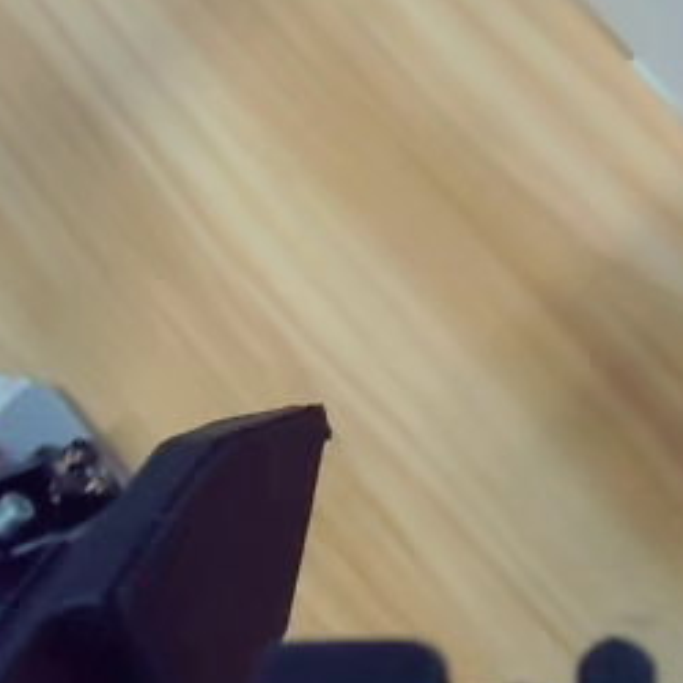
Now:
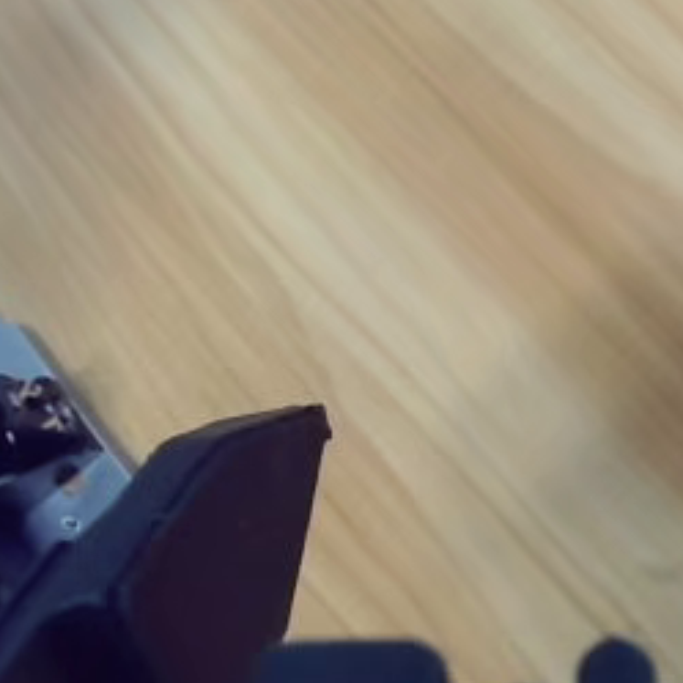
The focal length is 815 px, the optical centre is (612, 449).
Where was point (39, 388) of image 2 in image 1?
[79, 452]
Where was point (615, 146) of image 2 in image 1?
[595, 233]
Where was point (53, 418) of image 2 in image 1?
[93, 480]
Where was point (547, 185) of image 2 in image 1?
[533, 267]
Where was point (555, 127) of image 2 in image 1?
[541, 214]
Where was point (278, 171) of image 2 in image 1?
[288, 247]
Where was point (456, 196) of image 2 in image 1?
[452, 275]
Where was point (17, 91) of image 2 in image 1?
[40, 163]
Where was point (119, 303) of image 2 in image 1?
[143, 367]
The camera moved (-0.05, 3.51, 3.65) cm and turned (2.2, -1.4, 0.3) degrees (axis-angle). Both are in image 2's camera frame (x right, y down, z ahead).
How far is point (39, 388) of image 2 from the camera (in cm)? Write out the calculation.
Match in image 1: (79, 452)
Lens distortion: small
Corrected for the turn = (79, 452) rotated by (-2.2, 1.4, -0.3) degrees = (107, 486)
Parallax in y = 486 - 388 = 98 px
Pixels from centre = 486 - 449 = 37 px
Depth = (focal length * move down - pixels from centre * move ahead) / parallax = (815 * 3.51 - 37 * 3.65) / 98 = (2860.65 - 135.05) / 98 = 2725.6 / 98 = 27.8 cm
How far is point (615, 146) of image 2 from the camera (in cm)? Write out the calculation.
Match in image 1: (595, 233)
Lens distortion: small
Corrected for the turn = (595, 233) rotated by (-2.2, 1.4, -0.3) degrees = (614, 266)
Parallax in y = 266 - 146 = 120 px
Pixels from centre = 266 - 449 = -183 px
Depth = (focal length * move down - pixels from centre * move ahead) / parallax = (815 * 3.51 - (-183) * 3.65) / 120 = (2860.65 - (-667.95)) / 120 = 3528.6 / 120 = 29.4 cm
